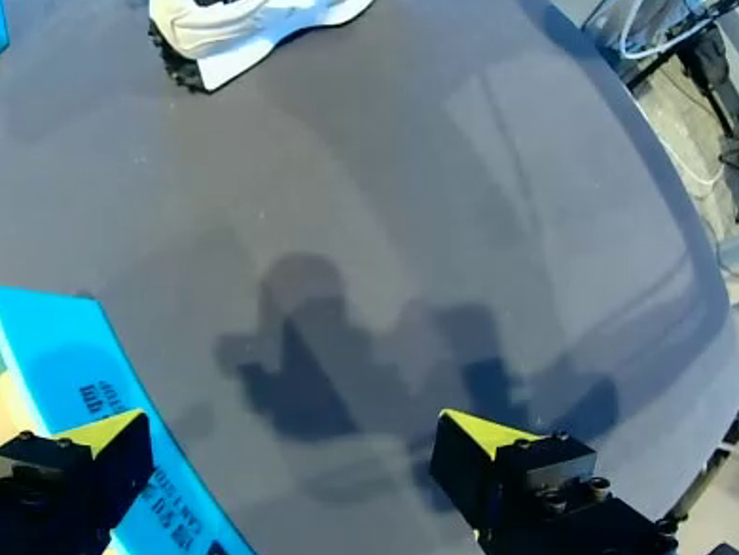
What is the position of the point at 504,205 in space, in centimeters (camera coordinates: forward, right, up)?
(35.5, 12.8, 6.5)

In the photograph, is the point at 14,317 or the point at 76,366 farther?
the point at 76,366

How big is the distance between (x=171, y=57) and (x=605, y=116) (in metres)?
0.474

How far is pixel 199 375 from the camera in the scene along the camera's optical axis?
0.304 meters

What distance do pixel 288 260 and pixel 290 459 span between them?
0.552 feet

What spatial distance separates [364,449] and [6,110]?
21.48 inches

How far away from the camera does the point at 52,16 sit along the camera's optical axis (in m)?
0.316

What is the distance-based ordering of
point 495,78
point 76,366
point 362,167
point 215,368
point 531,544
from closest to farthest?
1. point 531,544
2. point 76,366
3. point 215,368
4. point 362,167
5. point 495,78

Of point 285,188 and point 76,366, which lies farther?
point 285,188

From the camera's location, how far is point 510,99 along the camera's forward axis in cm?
37.1

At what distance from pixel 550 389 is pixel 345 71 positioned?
359mm

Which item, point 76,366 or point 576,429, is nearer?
point 76,366

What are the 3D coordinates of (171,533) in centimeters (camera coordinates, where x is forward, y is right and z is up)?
(20.8, -12.5, -17.8)

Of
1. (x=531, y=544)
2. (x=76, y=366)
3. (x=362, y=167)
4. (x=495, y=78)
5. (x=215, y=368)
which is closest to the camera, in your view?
(x=531, y=544)

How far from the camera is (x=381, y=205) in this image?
0.340 m

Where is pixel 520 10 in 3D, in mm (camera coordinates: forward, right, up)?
(391, 203, 321)

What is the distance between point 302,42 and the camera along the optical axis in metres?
0.349

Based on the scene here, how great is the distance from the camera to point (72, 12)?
320 mm

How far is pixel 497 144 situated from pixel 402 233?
13.5 cm

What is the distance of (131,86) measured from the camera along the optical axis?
321mm

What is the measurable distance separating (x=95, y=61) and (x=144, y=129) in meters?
0.131

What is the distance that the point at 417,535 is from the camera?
1.032ft

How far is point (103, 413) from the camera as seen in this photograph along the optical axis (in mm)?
219
